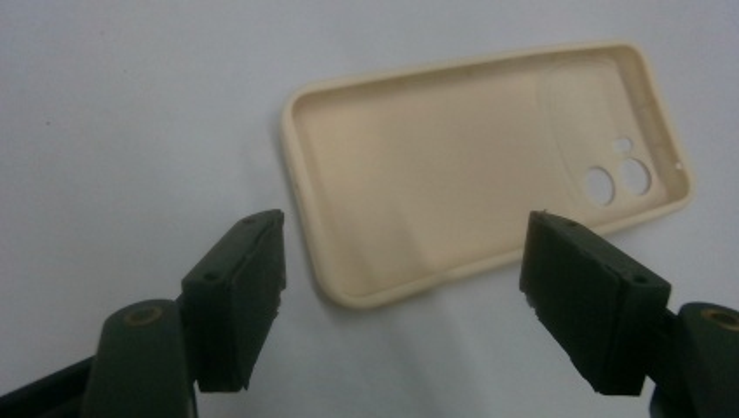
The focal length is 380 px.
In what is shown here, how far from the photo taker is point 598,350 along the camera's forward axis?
7.1 centimetres

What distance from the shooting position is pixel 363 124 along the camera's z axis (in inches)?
5.88

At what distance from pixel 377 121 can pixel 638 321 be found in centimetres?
11.0

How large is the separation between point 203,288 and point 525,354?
0.424ft

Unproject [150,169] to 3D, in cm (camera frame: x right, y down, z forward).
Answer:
(-7.5, -1.3, 13.0)

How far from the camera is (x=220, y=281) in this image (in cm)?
6.5

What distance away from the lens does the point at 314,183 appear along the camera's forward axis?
142mm

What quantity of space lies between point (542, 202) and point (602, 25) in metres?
0.100

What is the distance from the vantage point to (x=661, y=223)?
17.2 cm

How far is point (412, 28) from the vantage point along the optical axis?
0.530 ft

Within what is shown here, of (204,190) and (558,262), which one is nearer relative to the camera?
(558,262)

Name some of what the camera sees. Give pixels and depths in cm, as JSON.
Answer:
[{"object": "case", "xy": [471, 175], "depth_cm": 15.6}]

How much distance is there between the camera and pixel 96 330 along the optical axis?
4.68 inches

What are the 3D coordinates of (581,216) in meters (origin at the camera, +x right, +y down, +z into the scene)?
(0.092, 0.003, 0.163)

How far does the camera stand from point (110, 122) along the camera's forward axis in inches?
5.11

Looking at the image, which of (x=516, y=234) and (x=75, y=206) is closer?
(x=75, y=206)

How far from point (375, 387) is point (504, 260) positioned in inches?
2.73

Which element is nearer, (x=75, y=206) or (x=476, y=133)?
(x=75, y=206)
